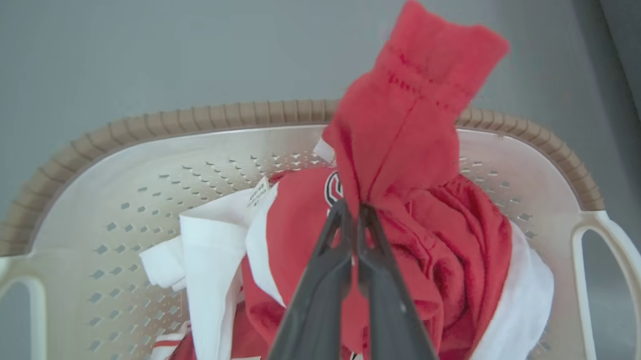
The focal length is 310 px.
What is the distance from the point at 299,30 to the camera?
34.6 centimetres

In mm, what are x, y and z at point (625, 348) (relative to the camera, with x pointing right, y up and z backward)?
(379, -210, -316)

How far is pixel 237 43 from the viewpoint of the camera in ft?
1.107

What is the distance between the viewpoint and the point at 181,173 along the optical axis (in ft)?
0.696

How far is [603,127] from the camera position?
359 millimetres

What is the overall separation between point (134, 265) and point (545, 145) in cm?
28.6

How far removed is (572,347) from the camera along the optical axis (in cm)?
16.5

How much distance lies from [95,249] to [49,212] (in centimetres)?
3.9

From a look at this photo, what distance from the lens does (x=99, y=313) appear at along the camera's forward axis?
186mm

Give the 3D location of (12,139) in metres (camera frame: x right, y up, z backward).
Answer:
(-0.289, 0.039, -0.303)

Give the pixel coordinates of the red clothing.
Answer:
[413,116]

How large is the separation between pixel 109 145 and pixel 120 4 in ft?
0.814

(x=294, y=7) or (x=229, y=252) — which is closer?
(x=229, y=252)

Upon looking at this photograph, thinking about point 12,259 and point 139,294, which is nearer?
point 12,259

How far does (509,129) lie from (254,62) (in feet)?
0.847

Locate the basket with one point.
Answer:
(138,125)

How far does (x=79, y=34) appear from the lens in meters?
0.324

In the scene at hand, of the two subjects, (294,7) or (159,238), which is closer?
(159,238)

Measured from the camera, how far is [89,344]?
174 mm
